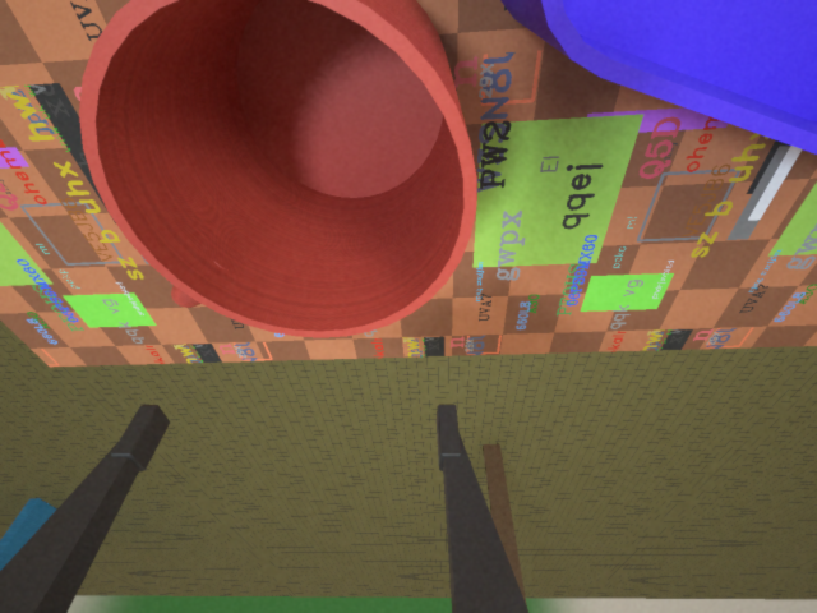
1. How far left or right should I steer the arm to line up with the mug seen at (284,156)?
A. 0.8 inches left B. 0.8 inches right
A
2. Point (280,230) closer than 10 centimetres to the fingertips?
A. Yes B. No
A
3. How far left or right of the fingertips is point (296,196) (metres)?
0.016 metres left
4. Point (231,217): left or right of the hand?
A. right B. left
B
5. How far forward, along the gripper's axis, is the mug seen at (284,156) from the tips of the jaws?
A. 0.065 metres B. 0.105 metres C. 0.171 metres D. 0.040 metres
B
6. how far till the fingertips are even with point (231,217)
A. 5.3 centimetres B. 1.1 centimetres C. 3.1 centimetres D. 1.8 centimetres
A
